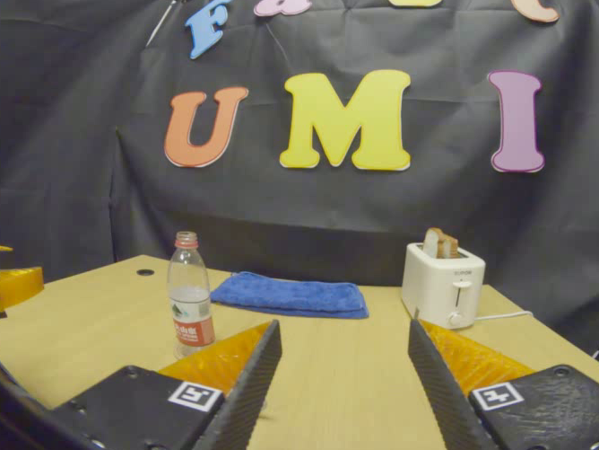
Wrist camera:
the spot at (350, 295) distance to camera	66.2 centimetres.
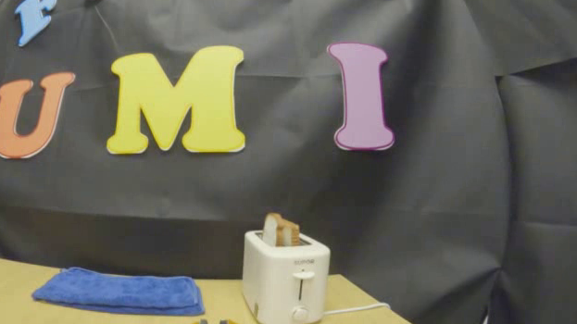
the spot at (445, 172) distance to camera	64.9 centimetres.
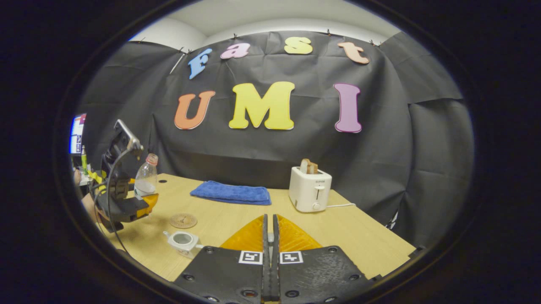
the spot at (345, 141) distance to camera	58.6 centimetres.
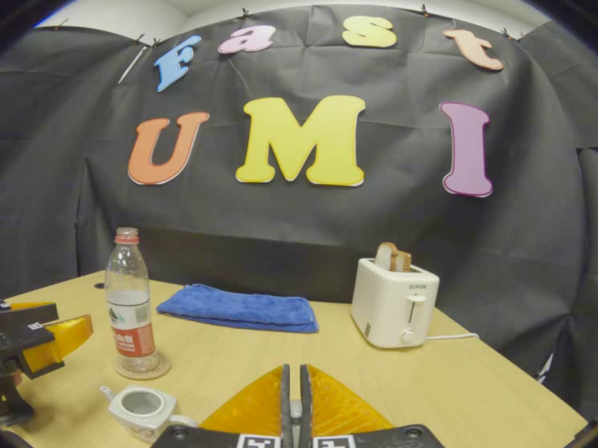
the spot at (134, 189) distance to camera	80.8 centimetres.
